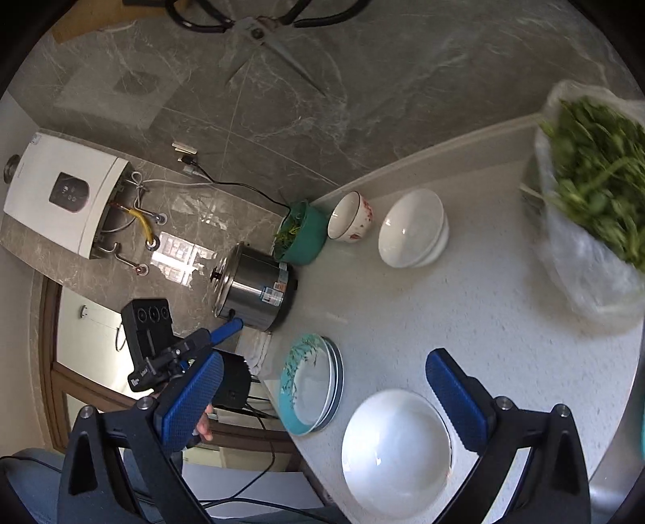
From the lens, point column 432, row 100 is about 8.8 in away.
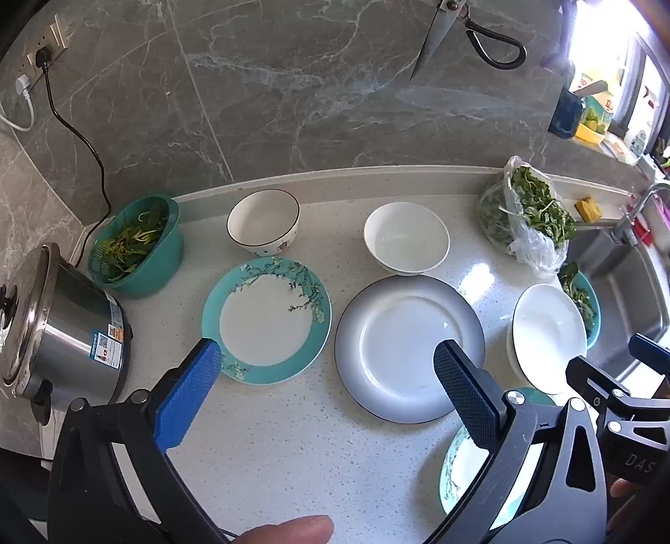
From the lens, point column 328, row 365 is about 14.2 in away.
